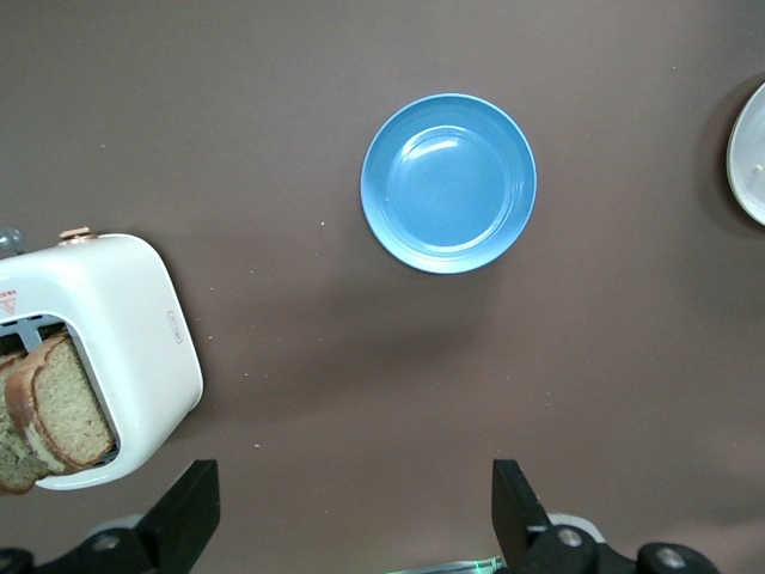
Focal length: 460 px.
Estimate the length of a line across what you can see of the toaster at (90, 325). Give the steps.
Physical size ≈ 26.0 cm
Edge pixels: (64, 232), (131, 472)
Apparent size = √((131 - 64)² + (472 - 232)²) = 249 px
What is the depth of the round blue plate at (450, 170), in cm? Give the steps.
Physical size ≈ 19.7 cm
Edge pixels: (385, 246), (512, 120)
Apparent size = √((512 - 385)² + (246 - 120)²) = 179 px
Distance from the camera = focal length × physical size / apparent size = 460 × 19.7 / 179 = 50.6 cm
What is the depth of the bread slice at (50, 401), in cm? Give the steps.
Physical size ≈ 10.2 cm
Edge pixels: (30, 353), (79, 468)
Apparent size = √((79 - 30)² + (468 - 353)²) = 125 px
Distance from the camera = focal length × physical size / apparent size = 460 × 10.2 / 125 = 37.5 cm
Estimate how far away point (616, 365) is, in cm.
60.5
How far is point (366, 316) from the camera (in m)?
0.576
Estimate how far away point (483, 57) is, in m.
0.512
